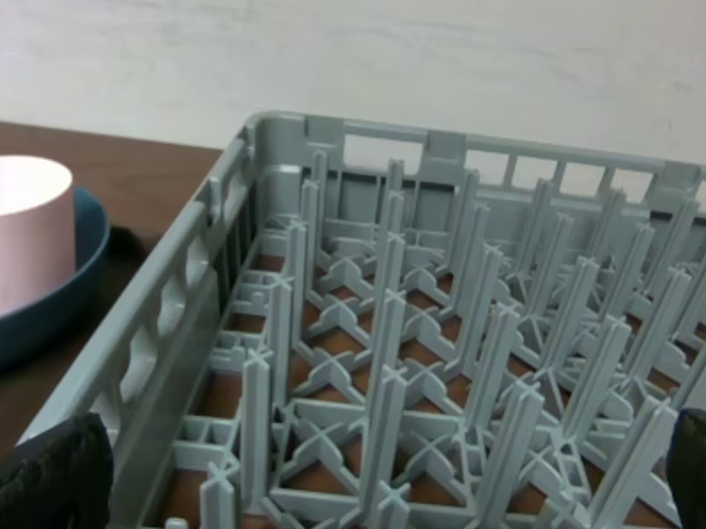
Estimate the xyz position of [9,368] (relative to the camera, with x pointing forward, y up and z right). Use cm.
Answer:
(32.2, -5.7, -18.8)

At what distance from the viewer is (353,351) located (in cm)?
35.5

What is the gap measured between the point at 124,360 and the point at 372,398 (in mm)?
127

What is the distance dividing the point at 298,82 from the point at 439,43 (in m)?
0.141

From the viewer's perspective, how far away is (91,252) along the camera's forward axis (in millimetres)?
360

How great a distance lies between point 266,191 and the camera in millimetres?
431

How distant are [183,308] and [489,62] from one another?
1.281ft

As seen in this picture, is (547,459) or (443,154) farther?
(443,154)

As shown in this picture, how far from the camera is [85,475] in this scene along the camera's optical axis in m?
0.096

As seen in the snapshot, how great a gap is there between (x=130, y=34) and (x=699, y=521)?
0.603 meters

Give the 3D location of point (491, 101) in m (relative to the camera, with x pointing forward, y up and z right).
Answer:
(0.549, 0.158, 0.135)

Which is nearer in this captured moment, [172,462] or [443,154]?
[172,462]

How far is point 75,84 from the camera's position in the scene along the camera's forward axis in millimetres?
589

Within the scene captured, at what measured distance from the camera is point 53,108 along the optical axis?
606 mm

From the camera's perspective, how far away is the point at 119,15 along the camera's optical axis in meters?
0.547

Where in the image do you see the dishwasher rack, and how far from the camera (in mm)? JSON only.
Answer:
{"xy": [526, 289], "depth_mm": 432}

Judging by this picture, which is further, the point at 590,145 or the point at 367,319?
the point at 590,145

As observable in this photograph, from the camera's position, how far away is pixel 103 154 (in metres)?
0.569
